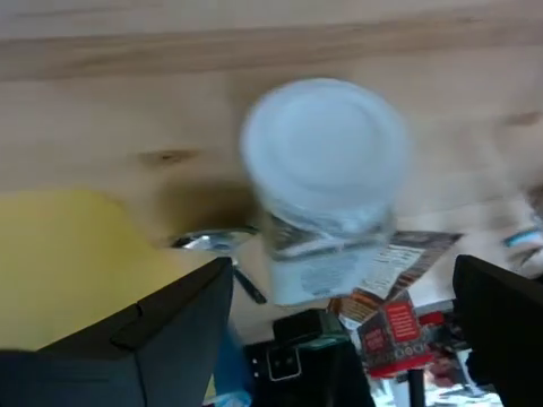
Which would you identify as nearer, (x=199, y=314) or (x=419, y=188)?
(x=199, y=314)

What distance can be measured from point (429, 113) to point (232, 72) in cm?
7.9

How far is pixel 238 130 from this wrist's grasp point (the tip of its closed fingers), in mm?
58

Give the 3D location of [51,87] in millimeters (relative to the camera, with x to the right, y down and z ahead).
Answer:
(-55, -29, 99)

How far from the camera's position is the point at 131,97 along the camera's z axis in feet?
0.348

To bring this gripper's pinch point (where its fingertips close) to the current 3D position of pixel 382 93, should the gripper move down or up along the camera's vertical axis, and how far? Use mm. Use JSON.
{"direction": "up", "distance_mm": 58}

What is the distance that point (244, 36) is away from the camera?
0.095m

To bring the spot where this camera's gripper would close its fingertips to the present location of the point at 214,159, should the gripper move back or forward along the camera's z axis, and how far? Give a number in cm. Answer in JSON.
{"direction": "forward", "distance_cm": 2.9}

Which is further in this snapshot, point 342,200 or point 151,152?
point 151,152

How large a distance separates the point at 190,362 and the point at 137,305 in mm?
17

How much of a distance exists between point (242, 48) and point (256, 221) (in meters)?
0.102

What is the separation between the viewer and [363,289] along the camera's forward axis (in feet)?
0.983

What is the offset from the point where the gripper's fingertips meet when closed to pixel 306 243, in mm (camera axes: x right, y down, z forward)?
(-11, -8, 5)

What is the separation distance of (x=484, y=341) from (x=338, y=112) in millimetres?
69

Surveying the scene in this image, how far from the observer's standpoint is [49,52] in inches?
3.56

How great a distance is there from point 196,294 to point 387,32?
86 mm

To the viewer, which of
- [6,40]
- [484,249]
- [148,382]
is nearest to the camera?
[148,382]

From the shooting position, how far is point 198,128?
0.121 m

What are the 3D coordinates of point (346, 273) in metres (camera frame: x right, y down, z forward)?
(0.030, 0.027, 0.142)

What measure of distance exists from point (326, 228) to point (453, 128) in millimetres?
84

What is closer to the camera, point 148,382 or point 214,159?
point 148,382

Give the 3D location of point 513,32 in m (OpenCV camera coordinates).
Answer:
(0.076, -0.054, 0.107)

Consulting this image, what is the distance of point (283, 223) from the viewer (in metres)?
0.106

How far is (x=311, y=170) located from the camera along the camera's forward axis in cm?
9.5

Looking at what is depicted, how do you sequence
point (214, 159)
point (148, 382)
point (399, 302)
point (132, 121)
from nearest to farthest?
1. point (148, 382)
2. point (132, 121)
3. point (214, 159)
4. point (399, 302)

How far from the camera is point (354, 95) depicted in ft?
0.329

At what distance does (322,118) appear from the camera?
0.320 feet
